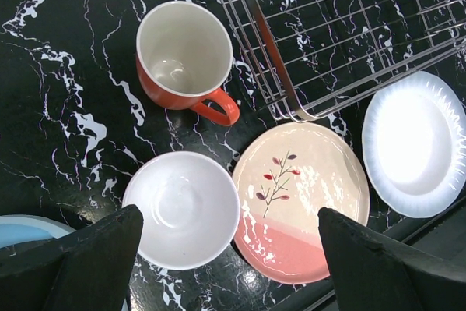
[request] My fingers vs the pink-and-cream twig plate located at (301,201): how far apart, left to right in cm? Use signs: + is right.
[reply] 9
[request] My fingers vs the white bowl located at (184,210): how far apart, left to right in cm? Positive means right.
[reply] -6
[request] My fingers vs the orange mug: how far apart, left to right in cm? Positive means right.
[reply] -5
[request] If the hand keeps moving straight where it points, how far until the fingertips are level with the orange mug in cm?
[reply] 23
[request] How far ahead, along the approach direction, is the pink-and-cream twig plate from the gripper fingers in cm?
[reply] 15
